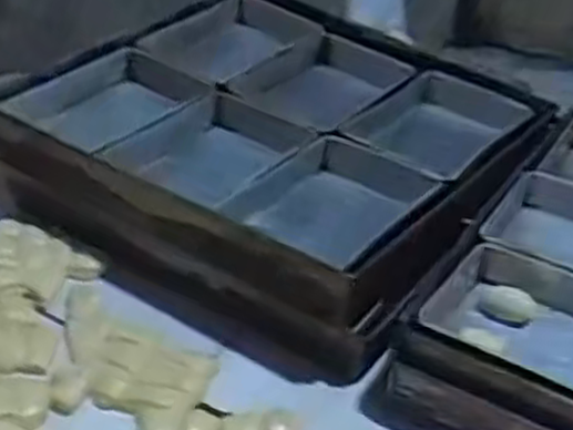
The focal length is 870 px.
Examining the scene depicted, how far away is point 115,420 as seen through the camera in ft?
2.311

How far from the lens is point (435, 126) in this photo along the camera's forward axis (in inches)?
42.37

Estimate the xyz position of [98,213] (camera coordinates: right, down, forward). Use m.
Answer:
(-0.190, -0.002, 0.862)

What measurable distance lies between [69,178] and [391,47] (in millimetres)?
474

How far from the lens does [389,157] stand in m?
0.925

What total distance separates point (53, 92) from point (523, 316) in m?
0.573

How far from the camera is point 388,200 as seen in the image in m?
0.928

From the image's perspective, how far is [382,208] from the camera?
92.3cm

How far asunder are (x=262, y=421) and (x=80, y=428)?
151mm

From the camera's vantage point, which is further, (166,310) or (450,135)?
(450,135)

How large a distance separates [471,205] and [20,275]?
0.464 meters

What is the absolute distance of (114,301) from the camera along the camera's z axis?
0.829 meters

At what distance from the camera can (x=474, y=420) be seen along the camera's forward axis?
27.05 inches

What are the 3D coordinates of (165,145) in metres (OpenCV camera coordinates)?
(-0.132, -0.075, 0.944)

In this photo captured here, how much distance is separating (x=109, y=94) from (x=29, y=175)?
167mm

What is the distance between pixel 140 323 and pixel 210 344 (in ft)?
0.226

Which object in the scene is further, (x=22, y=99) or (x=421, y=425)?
(x=22, y=99)

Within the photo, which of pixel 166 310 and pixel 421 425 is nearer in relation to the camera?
pixel 421 425

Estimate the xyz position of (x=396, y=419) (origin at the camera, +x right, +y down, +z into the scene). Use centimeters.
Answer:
(9.2, 17.2, 72.5)

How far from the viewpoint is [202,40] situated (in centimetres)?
112.8

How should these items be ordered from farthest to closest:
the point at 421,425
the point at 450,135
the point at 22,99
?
the point at 450,135 > the point at 22,99 > the point at 421,425

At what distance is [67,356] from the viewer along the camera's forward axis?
2.501 feet

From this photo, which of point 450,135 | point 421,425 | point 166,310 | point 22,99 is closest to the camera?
point 421,425
